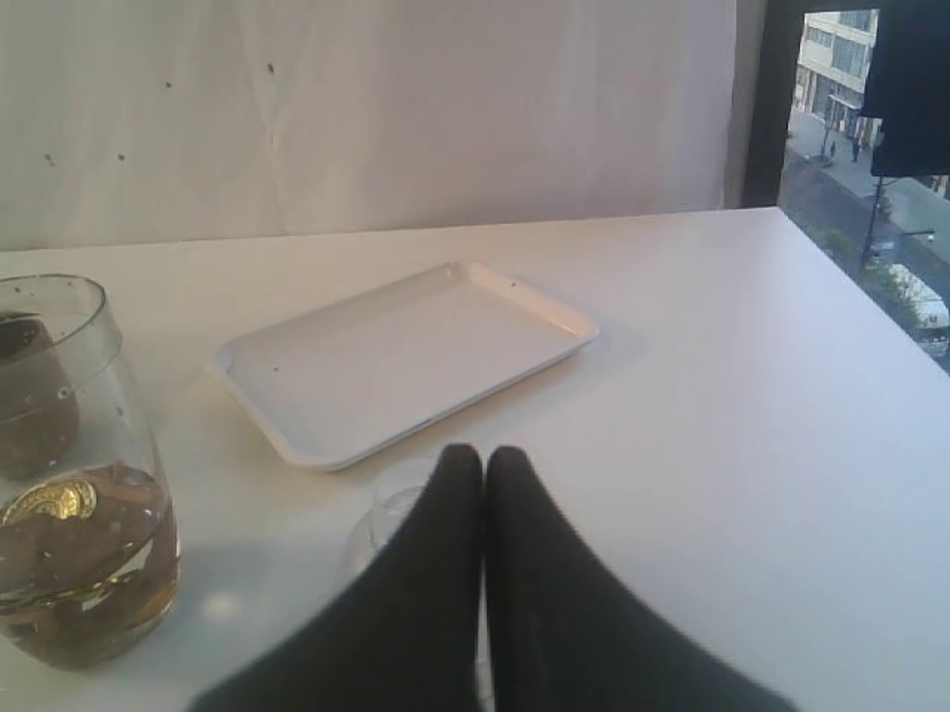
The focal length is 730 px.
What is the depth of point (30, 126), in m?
0.68
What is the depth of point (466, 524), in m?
0.09
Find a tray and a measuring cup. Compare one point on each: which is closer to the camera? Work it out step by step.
Tray: at (400, 358), depth ≈ 52.1 cm
Measuring cup: at (67, 473), depth ≈ 27.2 cm
Compare the depths: 27.2 < 52.1
Closer: measuring cup
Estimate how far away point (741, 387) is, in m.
0.46
